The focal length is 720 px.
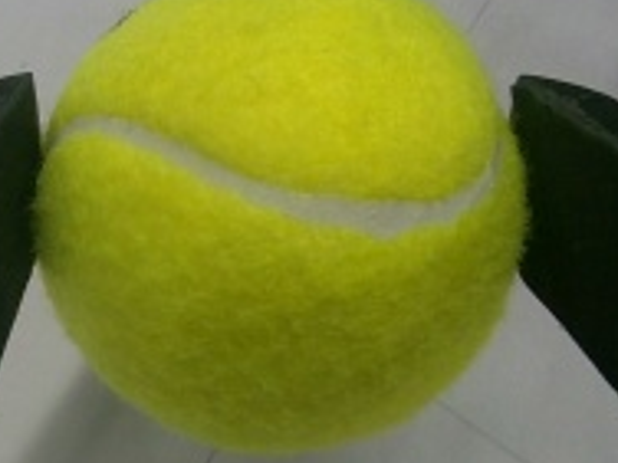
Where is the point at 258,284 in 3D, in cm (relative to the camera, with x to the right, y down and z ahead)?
(-0.5, 0.5, 6.7)

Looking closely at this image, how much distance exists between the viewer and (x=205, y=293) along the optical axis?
6.7cm

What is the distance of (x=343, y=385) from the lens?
0.07m

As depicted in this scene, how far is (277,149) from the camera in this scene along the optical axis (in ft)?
0.21

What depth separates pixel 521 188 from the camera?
8.5cm

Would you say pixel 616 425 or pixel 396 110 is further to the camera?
pixel 616 425

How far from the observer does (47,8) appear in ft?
0.62

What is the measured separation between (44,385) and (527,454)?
11.3 centimetres

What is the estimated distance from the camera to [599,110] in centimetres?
9.0

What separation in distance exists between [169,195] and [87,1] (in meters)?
0.15

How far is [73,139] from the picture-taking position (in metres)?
0.07

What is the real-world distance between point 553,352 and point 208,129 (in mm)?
153

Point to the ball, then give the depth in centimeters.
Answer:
(277,201), 6.5 centimeters

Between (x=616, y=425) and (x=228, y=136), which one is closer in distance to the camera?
(x=228, y=136)

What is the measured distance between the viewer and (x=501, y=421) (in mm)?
181

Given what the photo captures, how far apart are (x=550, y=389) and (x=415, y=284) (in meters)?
0.13

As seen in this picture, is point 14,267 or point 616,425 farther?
point 616,425

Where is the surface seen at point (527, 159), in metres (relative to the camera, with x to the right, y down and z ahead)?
(0.028, -0.009, 0.095)
